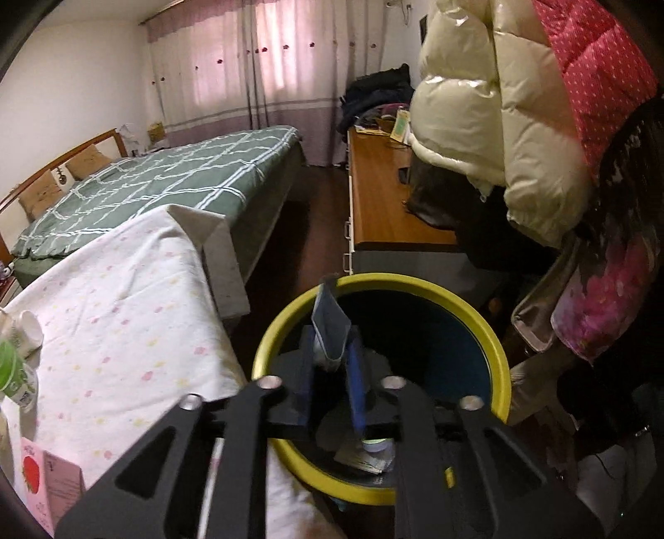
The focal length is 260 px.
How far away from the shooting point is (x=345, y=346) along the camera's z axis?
106 mm

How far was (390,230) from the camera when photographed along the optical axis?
0.60m

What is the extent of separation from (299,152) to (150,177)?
46.30 inches

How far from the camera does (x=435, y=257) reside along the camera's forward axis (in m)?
0.57

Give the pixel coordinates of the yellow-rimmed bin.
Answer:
(494,353)

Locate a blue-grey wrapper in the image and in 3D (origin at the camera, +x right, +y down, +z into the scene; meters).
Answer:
(330, 328), at (0.001, 0.025, 0.108)

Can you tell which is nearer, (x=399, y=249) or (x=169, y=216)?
(x=169, y=216)

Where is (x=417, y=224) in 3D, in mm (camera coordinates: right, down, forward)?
(225, -118, 617)

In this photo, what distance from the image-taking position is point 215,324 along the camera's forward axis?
20.3 cm

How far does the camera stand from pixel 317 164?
2681 millimetres

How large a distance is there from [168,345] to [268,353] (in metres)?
0.09

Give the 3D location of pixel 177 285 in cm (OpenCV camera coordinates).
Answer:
(-14.9, 1.5, 21.9)

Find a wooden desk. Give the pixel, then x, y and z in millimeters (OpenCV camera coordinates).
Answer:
(382, 199), at (159, -214, 735)

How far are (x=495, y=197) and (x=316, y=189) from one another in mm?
2198

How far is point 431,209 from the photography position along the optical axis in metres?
0.60

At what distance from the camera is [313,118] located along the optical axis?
7.731 feet

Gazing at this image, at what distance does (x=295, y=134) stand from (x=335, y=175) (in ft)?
2.92

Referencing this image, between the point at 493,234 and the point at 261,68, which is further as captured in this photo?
the point at 261,68

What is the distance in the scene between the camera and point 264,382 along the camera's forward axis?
79 millimetres

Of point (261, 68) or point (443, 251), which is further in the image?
point (261, 68)
